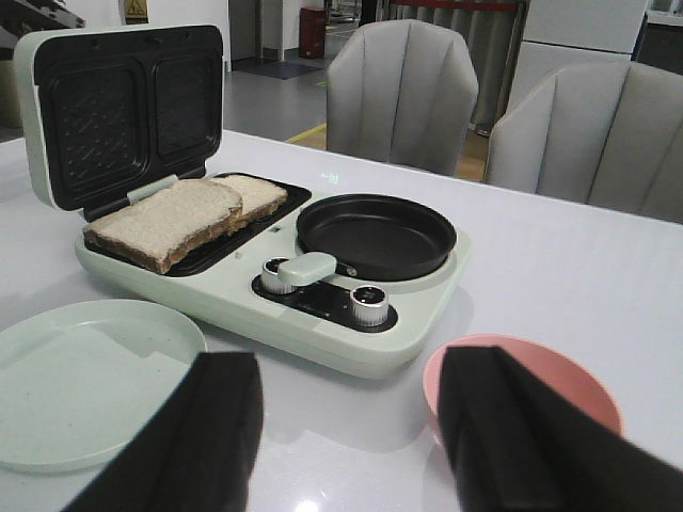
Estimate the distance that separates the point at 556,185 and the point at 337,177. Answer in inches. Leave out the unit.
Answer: 25.3
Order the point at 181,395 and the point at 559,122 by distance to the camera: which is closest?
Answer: point at 181,395
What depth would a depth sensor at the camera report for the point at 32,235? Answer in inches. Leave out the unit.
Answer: 25.0
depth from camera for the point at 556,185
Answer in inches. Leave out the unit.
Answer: 49.4
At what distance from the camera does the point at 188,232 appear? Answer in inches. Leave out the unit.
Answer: 19.3
